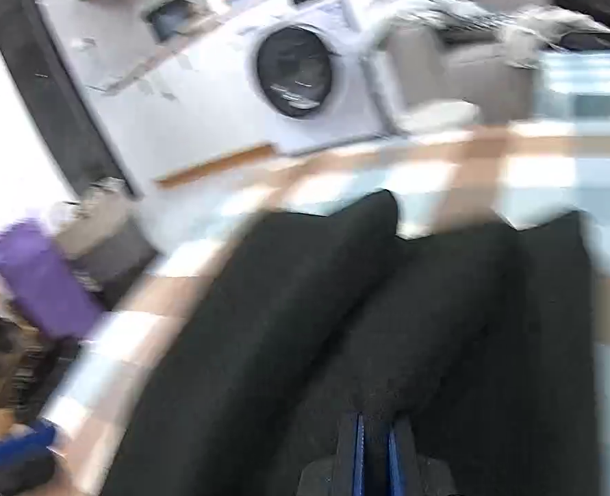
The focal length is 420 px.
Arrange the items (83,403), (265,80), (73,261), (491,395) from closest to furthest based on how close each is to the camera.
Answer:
(491,395), (83,403), (73,261), (265,80)

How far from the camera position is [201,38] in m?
2.54

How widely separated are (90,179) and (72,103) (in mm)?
692

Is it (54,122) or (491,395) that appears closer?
(491,395)

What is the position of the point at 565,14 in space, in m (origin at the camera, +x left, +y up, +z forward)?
(-0.951, 0.999, 1.257)

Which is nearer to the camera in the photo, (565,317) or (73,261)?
(565,317)

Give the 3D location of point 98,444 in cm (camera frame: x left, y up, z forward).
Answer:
(18.5, -15.7, 30.4)

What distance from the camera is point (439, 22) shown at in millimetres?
1740

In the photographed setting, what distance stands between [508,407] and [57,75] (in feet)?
12.53

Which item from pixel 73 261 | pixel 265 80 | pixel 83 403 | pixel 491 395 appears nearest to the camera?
pixel 491 395

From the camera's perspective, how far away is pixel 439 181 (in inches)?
16.66

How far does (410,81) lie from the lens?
73.55 inches

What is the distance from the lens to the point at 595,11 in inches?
48.38

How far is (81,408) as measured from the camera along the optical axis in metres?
0.37

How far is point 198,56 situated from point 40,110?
1.49m

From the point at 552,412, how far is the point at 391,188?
0.34m

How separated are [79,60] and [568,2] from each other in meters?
3.40

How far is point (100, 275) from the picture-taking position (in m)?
1.83

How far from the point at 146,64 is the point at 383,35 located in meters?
1.93

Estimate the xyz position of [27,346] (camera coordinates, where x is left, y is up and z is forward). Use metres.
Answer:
(1.294, -0.369, 1.592)

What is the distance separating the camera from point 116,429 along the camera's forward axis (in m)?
0.31

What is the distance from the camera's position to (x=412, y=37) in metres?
1.73
